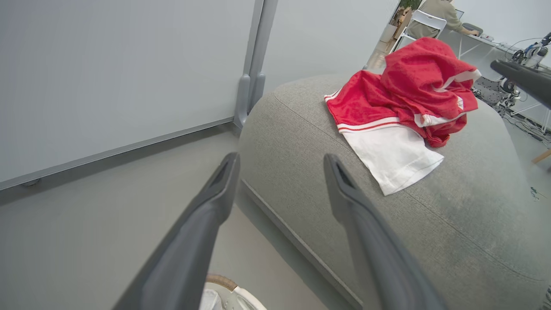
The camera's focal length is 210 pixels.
### Quick one: depth of the person at 438,13?
[A] 766 mm [B] 1425 mm [C] 2652 mm
[C]

### Which has the larger distance to the camera, the spot at 69,104 or the spot at 82,181?
[A] the spot at 69,104 [B] the spot at 82,181
[B]

### How far into the scene is the grey post at 253,86, counting from the camera?
[A] 344 mm [B] 158 mm [C] 749 mm
[C]

### Taking 1000 mm as the threshold, is the spot at 149,181 beyond it from the camera?
[A] Yes [B] No
[B]

### How far back from the lens is the spot at 269,103?
[A] 772 mm [B] 428 mm
[B]

### Give me the difference in range between the spot at 267,35 and the spot at 373,168, the first being farther.
[A] 487 mm [B] 244 mm [C] 345 mm [D] 687 mm
[C]

### Say the depth of the spot at 51,93.
[A] 218 mm [B] 132 mm [C] 361 mm [D] 597 mm
[C]

### The grey post at 253,86 to the person at 438,13, how far?
[A] 6963 mm [B] 14720 mm [C] 3294 mm
[C]

